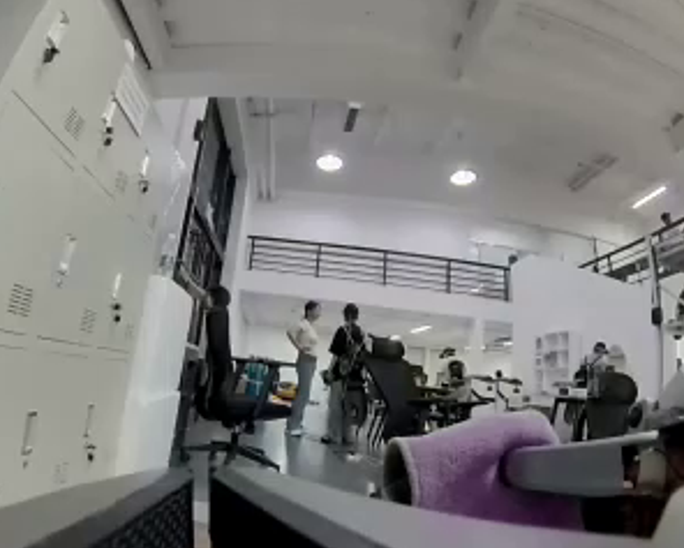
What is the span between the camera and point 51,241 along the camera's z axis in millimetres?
612

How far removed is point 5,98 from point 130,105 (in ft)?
1.865

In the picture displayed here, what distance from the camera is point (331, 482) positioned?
7.405ft

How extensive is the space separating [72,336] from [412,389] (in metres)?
2.203

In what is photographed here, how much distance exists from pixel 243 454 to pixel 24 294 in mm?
1981

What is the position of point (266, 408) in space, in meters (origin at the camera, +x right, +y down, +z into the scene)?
(-0.432, 0.847, 2.083)

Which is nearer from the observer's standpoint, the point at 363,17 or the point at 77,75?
the point at 77,75

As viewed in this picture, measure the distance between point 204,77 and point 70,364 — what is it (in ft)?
6.531

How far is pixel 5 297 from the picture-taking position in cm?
46.8

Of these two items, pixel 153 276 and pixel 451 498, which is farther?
pixel 153 276

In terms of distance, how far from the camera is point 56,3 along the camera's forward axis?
19.55 inches

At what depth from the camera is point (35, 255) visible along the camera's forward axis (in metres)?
0.558

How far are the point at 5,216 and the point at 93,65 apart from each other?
51.4 centimetres

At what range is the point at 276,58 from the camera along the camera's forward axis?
2069mm

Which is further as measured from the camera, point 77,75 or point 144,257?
point 144,257

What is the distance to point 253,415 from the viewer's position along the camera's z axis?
203.4 cm

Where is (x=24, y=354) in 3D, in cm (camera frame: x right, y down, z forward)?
(-67.4, 18.2, 53.1)

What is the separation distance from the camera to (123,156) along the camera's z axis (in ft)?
3.038

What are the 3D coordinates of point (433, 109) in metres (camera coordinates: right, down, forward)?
(0.649, -1.068, 2.337)

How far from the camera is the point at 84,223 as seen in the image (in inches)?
29.27

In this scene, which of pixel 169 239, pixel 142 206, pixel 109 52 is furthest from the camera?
pixel 169 239

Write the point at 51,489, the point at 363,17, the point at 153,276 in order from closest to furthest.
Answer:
the point at 51,489, the point at 153,276, the point at 363,17

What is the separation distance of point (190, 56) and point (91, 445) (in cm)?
236.5
